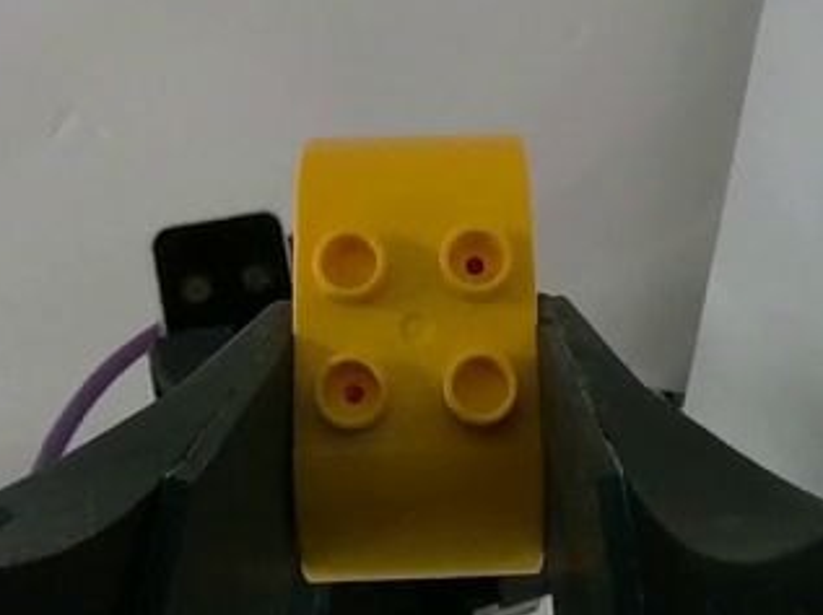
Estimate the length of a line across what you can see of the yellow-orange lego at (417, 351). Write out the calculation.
True size ≈ 5.6 cm
Opposite edges: (417, 141), (417, 574)
Apparent size = 574 - 141 = 433 px
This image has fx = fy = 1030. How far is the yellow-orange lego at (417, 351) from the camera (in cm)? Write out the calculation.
Depth = focal length * true size / apparent size = 1030 * 5.6 / 433 = 13.3 cm
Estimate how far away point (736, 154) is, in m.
0.646
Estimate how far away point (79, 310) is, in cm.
72.4
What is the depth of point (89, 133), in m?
0.696
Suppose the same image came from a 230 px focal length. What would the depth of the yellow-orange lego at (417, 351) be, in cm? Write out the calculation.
Depth = focal length * true size / apparent size = 230 * 5.6 / 433 = 3.0 cm
